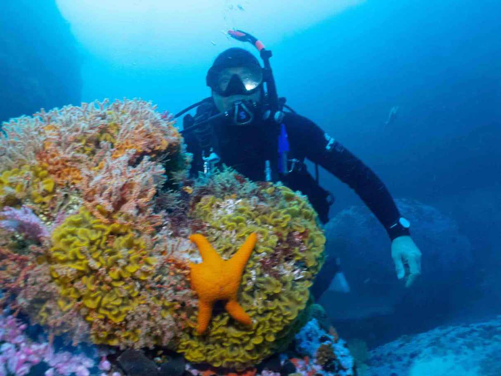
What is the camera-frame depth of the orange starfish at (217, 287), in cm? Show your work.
Edges: (200, 234), (200, 334)
Physical size parallel to the image plane ~ 16.6 cm
Apparent size = 334 - 234 = 100 px
Focal length ~ 360 px
Distance = focal length * physical size / apparent size = 360 * 16.6 / 100 = 59.8 cm
